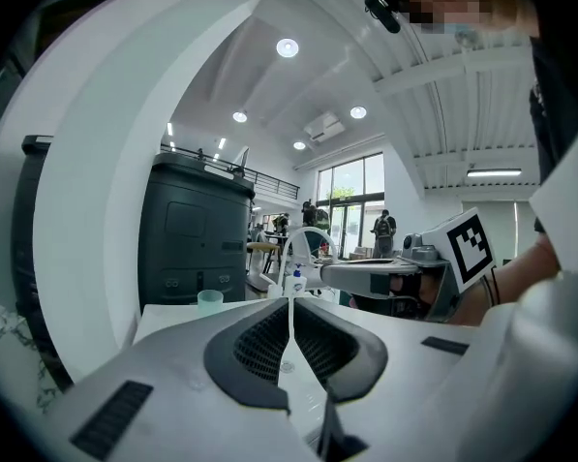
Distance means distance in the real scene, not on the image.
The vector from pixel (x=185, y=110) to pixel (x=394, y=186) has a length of 24ft.
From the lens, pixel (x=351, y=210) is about 18ft away.
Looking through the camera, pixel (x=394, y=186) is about 13ft away.
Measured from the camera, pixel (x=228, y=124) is 14ft away.
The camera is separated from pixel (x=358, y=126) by 14ft.
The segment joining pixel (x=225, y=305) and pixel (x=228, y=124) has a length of 20ft.
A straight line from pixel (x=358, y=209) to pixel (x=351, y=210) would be 1ft long.
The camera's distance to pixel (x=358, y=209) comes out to 17ft.
